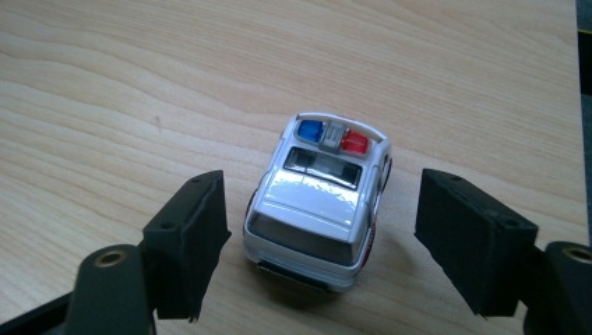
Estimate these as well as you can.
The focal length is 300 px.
The point at (39, 70) appears at a camera distance of 15.7 centimetres.
From where the picture was taken, the point at (478, 80) is about 15.2 centimetres away.
Of the point at (310, 253) and the point at (141, 193), the more distant from the viewpoint is the point at (141, 193).
As the crow flies, the point at (310, 253) to the point at (478, 80) is 12.9 centimetres.
Between the point at (123, 217) and the point at (430, 103), the lens is nearest to the point at (123, 217).
The distance between the lens and the point at (474, 175) is 12.7 centimetres.
